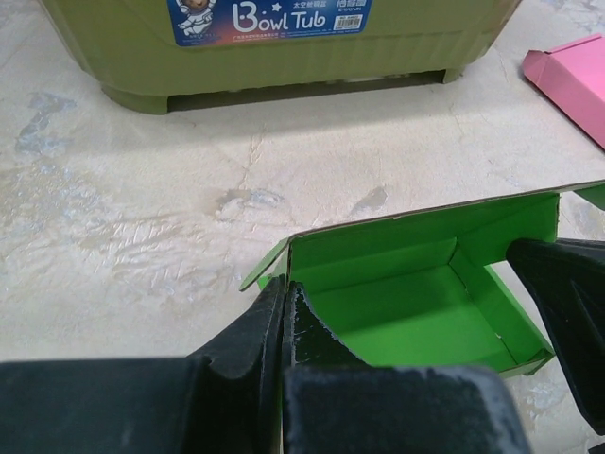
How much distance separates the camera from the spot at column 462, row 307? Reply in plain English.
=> Seen from the camera, the spot at column 462, row 307 lies at a depth of 0.227 m.
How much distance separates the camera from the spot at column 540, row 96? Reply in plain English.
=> Seen from the camera, the spot at column 540, row 96 lies at a depth of 0.338 m.
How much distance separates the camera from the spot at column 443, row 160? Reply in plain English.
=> Seen from the camera, the spot at column 443, row 160 lies at a depth of 0.286 m.
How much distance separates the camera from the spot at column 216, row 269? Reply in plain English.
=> Seen from the camera, the spot at column 216, row 269 lies at a depth of 0.222 m.
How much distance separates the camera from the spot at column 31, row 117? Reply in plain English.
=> Seen from the camera, the spot at column 31, row 117 lies at a depth of 0.257 m.
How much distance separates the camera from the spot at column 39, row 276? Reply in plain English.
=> Seen from the camera, the spot at column 39, row 276 lies at a depth of 0.207 m.
